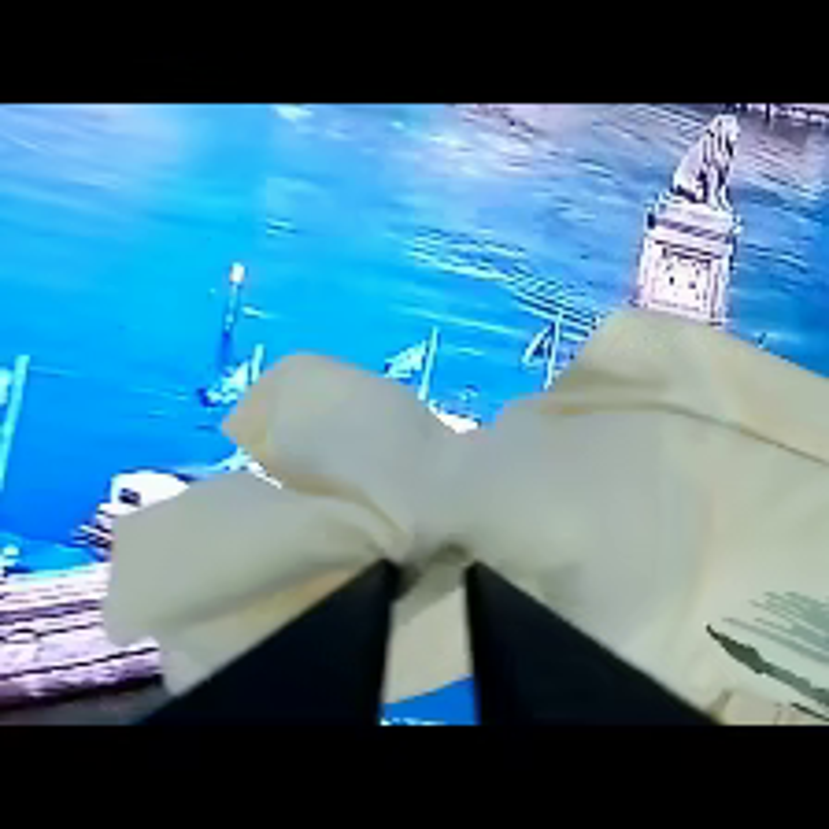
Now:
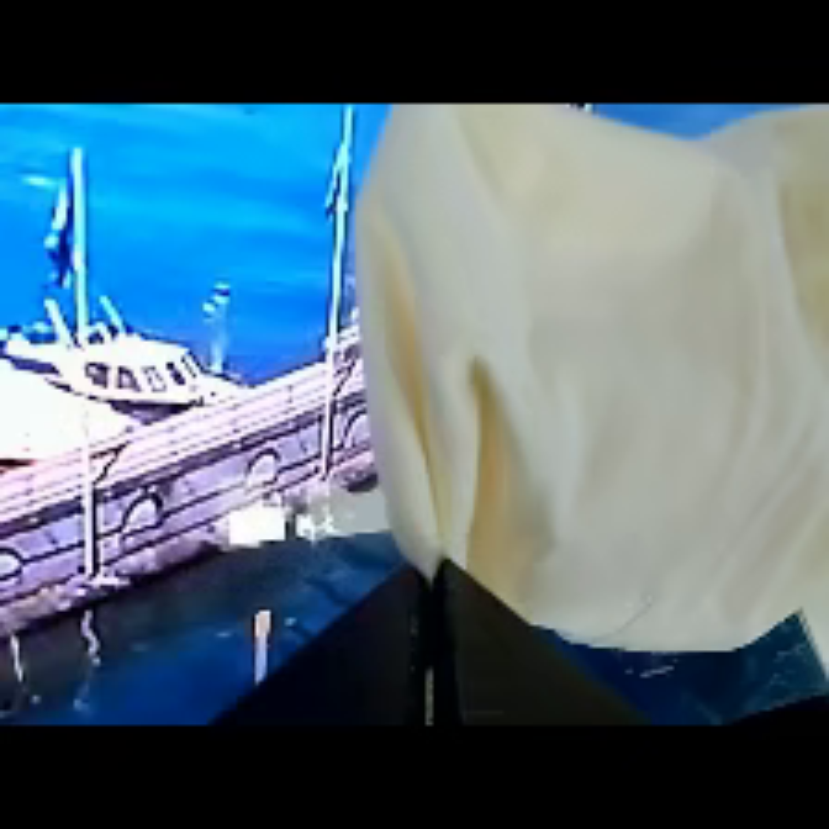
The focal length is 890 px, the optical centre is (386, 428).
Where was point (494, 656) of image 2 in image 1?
on the gripper
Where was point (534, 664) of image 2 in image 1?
on the gripper
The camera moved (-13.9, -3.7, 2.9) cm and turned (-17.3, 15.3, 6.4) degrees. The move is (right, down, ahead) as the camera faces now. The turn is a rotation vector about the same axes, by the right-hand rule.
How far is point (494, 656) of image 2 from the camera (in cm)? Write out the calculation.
Same point in image 1: it moves with the camera, so can't triangulate
Depth by eye ~ 11.9 cm
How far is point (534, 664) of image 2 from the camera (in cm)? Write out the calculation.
Same point in image 1: it moves with the camera, so can't triangulate
Depth by eye ~ 11.7 cm
